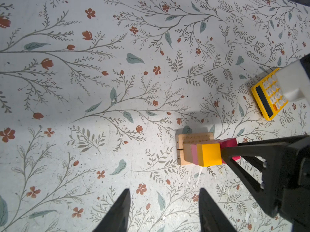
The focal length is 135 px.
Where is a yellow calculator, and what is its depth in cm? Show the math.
Position in the image: (267, 97)
Edges: (264, 77), (281, 110)
Size in the image = sqrt((281 - 264)^2 + (110 - 77)^2) = 37 px
Actual size: about 8.6 cm
Depth = focal length * actual size / size in the image = 135 * 8.6 / 37 = 31.4 cm
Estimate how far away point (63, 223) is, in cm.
18.6
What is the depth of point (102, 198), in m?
0.205
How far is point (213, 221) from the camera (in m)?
0.068
